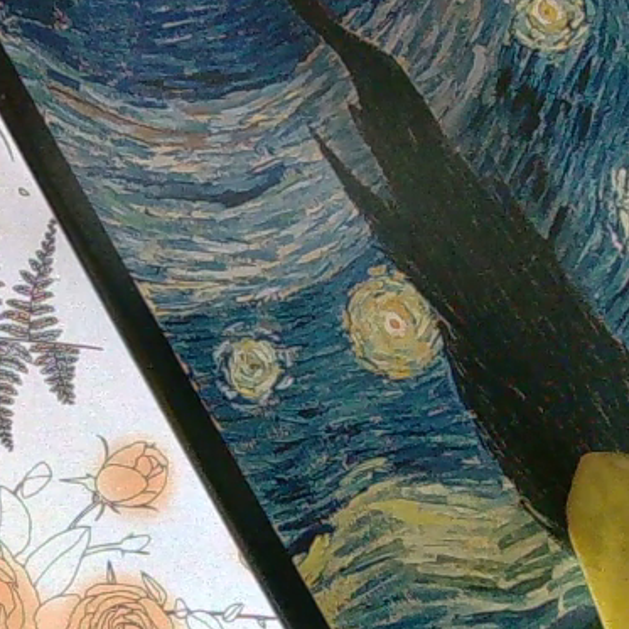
Operator: 1.4 cm forward along the gripper axis — would that still leave it short of the box at pixel [390, 154]? Write 1 for yes and 0 for no.
Robot: 1
Operator: What is the two-direction offset between the gripper axis and the box at pixel [390, 154]?
Robot: 2.3 cm to the right, 4.2 cm up
